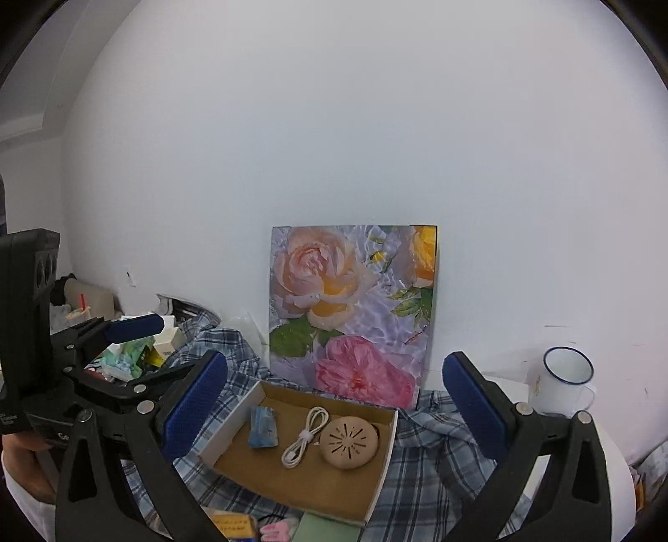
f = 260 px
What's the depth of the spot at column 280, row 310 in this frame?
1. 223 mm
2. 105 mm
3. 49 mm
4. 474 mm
4
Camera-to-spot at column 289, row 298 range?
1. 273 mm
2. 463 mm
2
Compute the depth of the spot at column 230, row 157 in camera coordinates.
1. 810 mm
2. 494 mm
2
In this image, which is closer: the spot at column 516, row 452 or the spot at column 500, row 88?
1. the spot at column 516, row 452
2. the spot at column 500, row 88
1
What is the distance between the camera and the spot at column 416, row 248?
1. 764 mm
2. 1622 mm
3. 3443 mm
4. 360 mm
4
